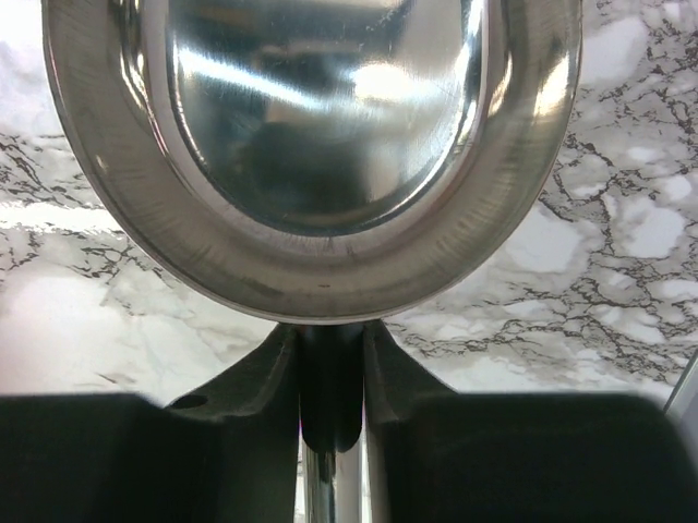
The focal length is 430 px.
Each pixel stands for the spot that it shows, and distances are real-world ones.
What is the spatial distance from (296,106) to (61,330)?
0.12 meters

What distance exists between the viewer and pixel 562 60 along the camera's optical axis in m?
0.13

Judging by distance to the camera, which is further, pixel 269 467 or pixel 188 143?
pixel 188 143

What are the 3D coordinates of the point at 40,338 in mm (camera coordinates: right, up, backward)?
(-121, -29, -165)

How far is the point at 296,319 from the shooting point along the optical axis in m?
0.12

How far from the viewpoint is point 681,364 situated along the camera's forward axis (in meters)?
0.19

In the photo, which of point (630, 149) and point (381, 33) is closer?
point (381, 33)

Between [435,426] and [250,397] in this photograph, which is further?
[250,397]

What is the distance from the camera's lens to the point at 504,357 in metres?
0.18

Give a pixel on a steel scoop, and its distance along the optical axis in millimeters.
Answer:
(317, 143), 135 millimeters

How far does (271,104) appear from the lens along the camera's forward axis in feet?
0.43

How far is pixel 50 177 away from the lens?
140 millimetres

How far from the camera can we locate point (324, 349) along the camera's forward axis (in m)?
0.13

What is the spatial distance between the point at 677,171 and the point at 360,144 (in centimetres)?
11.7

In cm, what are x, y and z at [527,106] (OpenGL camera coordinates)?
(5.4, 4.9, -13.1)

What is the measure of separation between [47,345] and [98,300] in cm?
3.2

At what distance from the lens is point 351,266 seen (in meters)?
0.13

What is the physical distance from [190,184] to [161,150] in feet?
0.04
